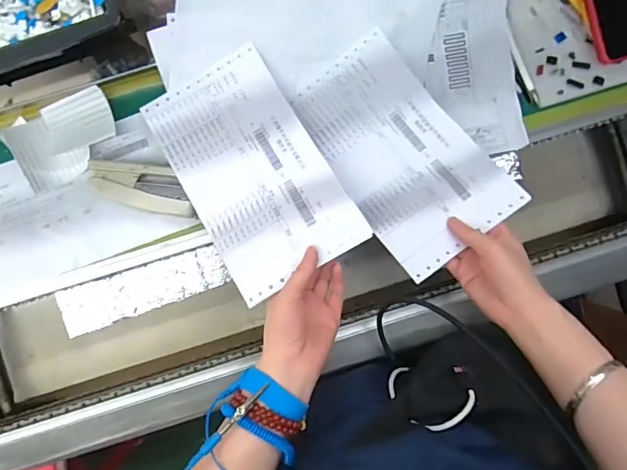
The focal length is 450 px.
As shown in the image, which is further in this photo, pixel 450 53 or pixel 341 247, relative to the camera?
pixel 450 53

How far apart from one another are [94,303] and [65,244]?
144 millimetres

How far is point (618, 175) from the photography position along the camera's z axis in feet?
2.144

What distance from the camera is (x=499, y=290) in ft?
1.421

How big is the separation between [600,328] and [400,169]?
1128mm

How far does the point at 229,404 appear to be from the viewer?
37.9cm

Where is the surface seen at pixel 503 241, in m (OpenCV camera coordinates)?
(0.180, 0.004, 0.460)

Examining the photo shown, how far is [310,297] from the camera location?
0.434 m

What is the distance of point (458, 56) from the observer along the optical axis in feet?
1.676

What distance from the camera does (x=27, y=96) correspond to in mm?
557

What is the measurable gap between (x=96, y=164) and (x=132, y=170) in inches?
1.49

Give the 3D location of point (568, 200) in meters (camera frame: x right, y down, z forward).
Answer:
(0.356, -0.051, 0.684)

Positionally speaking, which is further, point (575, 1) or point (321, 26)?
point (575, 1)

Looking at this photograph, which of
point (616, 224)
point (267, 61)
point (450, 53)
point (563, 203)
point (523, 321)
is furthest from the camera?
point (563, 203)

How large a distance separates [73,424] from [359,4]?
0.548m

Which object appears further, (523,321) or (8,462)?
(8,462)

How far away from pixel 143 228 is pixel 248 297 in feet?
0.471

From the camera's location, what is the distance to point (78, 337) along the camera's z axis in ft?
1.895

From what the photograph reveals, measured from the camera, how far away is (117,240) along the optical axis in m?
0.467

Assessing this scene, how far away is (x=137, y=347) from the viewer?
0.593 m

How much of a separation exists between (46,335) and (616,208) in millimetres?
801

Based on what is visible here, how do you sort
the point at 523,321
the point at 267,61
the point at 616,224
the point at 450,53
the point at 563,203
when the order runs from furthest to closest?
the point at 563,203
the point at 616,224
the point at 450,53
the point at 267,61
the point at 523,321

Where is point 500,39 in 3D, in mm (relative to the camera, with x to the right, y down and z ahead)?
(205, -219, 515)
